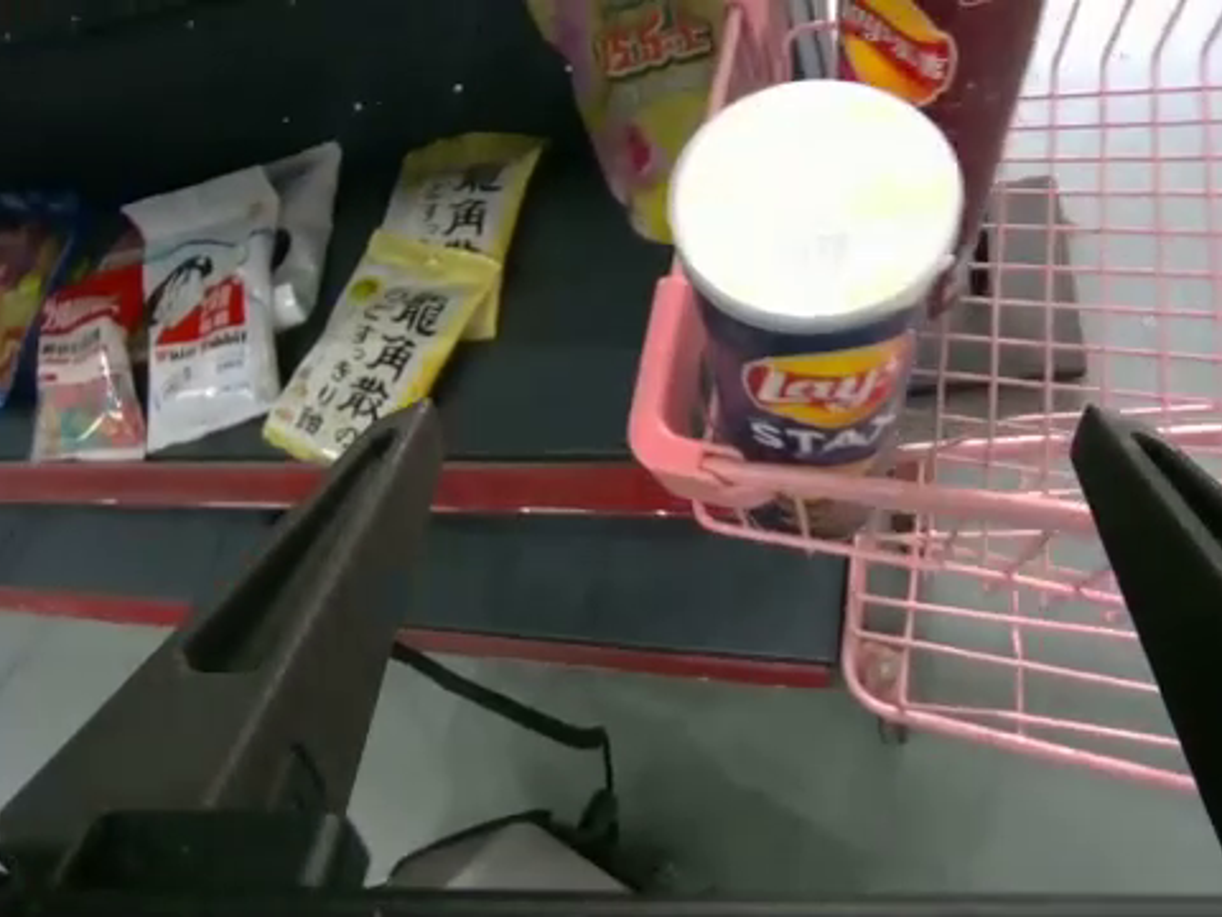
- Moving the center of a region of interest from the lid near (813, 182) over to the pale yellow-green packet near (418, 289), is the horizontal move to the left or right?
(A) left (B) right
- A
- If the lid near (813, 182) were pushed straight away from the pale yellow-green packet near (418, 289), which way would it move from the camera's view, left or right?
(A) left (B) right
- B
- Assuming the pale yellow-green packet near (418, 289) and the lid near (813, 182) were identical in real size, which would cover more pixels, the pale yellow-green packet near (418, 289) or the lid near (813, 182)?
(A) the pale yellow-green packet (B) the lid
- B
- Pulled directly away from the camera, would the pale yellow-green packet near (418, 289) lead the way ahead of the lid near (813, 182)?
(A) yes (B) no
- A
